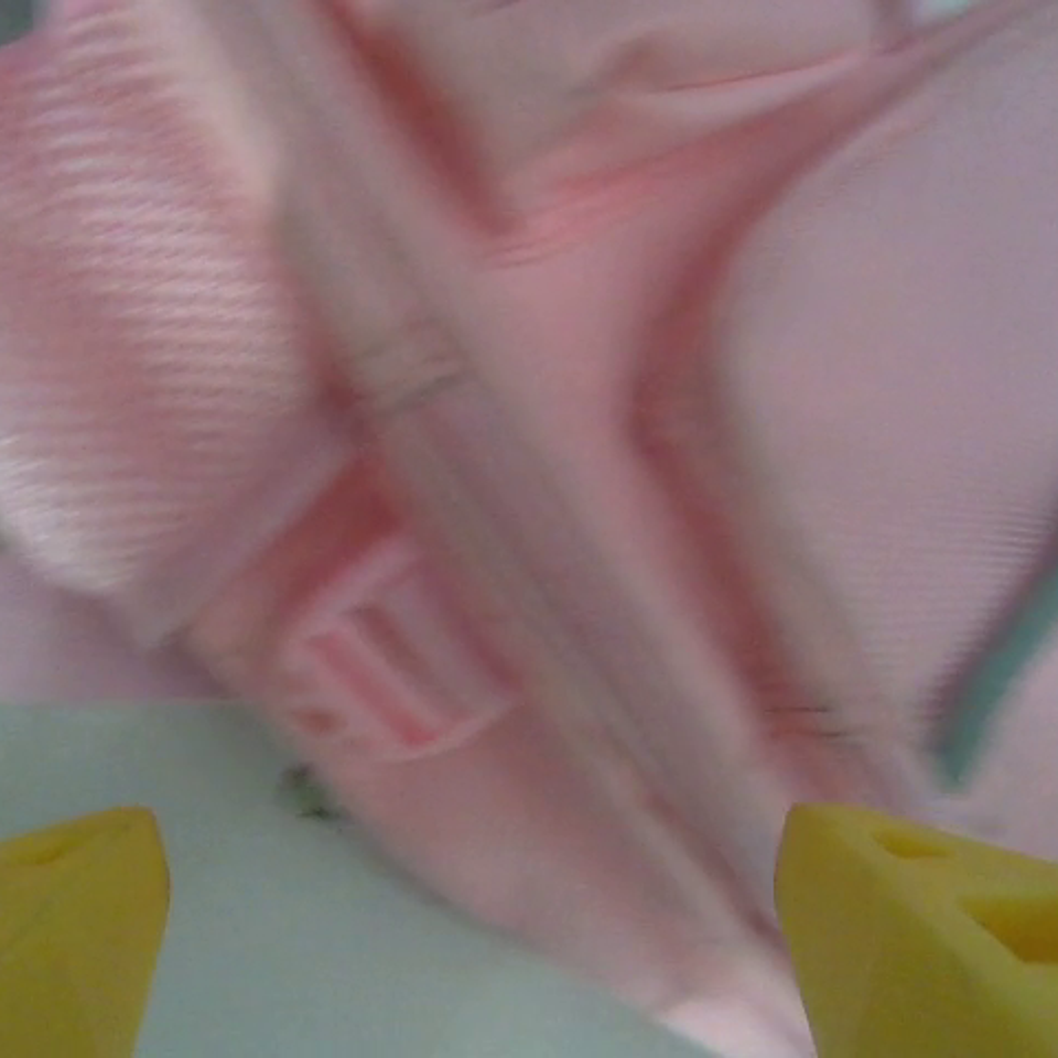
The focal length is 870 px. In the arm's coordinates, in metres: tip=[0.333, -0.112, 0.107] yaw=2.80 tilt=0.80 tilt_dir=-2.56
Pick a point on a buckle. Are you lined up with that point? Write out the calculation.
Buckle: at (391, 662)
Where the gripper would land if lowered vertically: (234, 774)
Error right in the image ≈ 0.010 m
Error up in the image ≈ 0.020 m
Image right, in the arm's axes = (cos(yaw), sin(yaw)) = (cos(2.80), sin(2.80)) = (-0.942, 0.335)
Image up, in the arm's axes = (-sin(yaw), cos(yaw)) = (-0.335, -0.942)
Move = error right × image right + error up × image up = 0.010 × (-0.942, 0.335) + 0.020 × (-0.335, -0.942) = (-0.016, -0.015) m
New position = tip + move = (0.333, -0.112) + (-0.016, -0.015) = (0.317, -0.127) m
Distance to move = √((-0.016)² + (-0.015)²) = 0.022 m
Lined up (within 0.02 m)? 0.022 ≥ 0.02, so no
